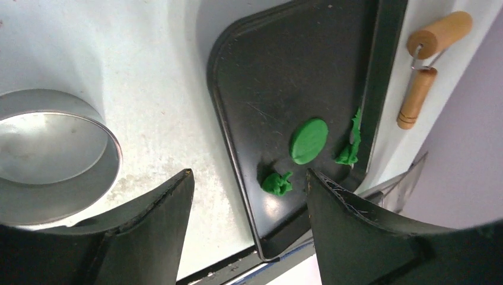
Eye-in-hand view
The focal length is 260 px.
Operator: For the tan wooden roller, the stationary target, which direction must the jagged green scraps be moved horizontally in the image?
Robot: right
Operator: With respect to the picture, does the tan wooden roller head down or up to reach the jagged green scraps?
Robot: down
